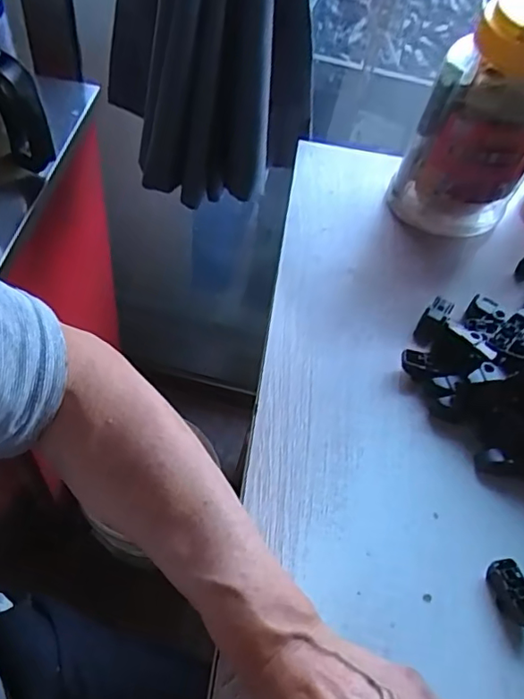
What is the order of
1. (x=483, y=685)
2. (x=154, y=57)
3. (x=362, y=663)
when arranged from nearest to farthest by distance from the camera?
(x=362, y=663), (x=483, y=685), (x=154, y=57)

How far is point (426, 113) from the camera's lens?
578 mm

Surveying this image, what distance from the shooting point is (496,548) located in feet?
1.274

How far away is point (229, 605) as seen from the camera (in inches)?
11.20

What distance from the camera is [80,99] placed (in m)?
0.781

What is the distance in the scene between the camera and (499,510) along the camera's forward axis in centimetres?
41.0

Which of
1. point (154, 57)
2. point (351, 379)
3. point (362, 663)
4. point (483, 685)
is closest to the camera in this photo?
point (362, 663)

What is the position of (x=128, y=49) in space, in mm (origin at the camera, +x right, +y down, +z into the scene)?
(-169, -339, 733)

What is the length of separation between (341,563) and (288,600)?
8.0 centimetres

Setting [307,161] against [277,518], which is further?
[307,161]

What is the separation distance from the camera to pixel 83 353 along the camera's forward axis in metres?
0.331

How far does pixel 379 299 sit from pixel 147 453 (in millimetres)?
313

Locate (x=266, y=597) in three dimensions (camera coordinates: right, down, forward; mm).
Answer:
(3, 147, 290)

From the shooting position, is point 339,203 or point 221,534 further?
point 339,203

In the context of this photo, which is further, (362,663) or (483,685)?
(483,685)

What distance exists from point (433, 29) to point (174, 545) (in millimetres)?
1322

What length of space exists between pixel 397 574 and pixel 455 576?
4.2 centimetres

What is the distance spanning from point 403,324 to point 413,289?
4.9 cm

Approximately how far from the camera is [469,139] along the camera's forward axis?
1.768 feet

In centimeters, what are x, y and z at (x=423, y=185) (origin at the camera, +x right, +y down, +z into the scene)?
(14.8, -14.1, 59.1)

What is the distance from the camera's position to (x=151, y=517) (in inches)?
11.93

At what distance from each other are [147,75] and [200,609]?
25.29 inches

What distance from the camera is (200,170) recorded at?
739 millimetres
